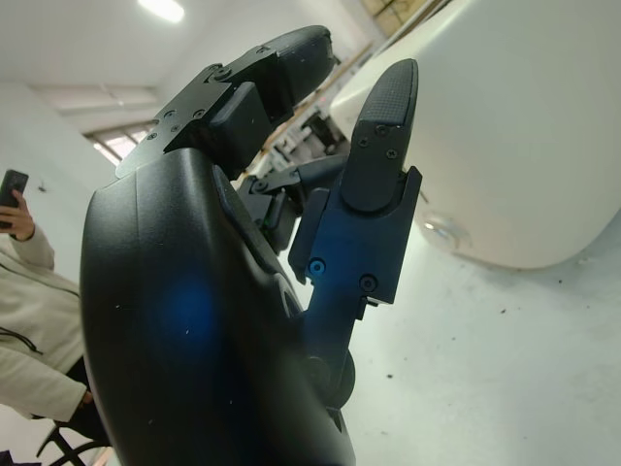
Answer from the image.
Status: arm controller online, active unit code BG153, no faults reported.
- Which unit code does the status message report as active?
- BG153
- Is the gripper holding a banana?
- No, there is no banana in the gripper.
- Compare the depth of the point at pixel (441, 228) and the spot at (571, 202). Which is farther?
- The point at pixel (441, 228)
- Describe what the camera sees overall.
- A black robotic hand with jointed fingers fills much of the view, beside a large smooth off-white object on a pale surface. The view is tilted, and at the left edge a person in a light top is holding up a phone. The background is a bright room with white walls and a ceiling light.
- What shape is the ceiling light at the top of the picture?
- A rounded, elongated oval
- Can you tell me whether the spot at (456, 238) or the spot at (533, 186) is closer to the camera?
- The spot at (533, 186)
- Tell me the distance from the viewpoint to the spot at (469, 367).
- 176 mm
